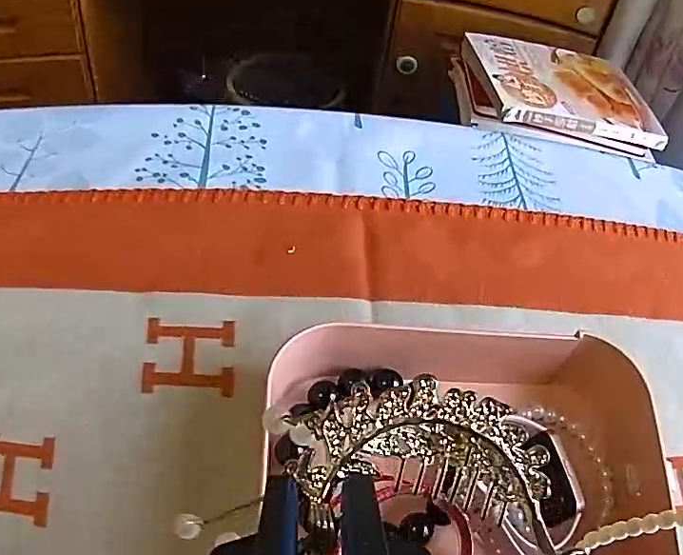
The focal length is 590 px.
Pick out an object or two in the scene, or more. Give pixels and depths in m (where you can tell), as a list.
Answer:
- ornate gold hair comb (435, 436)
- pink rectangular tray (636, 392): 0.247 m

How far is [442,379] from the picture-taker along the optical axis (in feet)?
0.93

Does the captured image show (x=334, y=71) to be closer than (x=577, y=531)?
No

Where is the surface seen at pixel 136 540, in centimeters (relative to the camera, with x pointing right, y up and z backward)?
(-8.8, -11.1, -22.1)

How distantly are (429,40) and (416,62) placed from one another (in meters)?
0.05

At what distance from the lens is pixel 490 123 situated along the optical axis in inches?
25.63

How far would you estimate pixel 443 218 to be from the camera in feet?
1.16

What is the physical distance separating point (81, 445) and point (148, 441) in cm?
3.3

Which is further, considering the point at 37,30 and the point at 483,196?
the point at 37,30

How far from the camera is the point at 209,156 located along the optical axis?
36.8 cm

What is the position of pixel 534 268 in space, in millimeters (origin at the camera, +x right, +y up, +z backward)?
(116, 7, -341)

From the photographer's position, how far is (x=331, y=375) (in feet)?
0.89

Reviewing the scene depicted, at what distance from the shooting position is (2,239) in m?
0.31

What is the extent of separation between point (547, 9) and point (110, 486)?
873 millimetres

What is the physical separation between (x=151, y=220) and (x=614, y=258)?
0.953ft

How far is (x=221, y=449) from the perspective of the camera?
0.827ft

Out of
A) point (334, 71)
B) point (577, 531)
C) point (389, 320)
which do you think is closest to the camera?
point (577, 531)

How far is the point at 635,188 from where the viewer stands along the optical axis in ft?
1.35
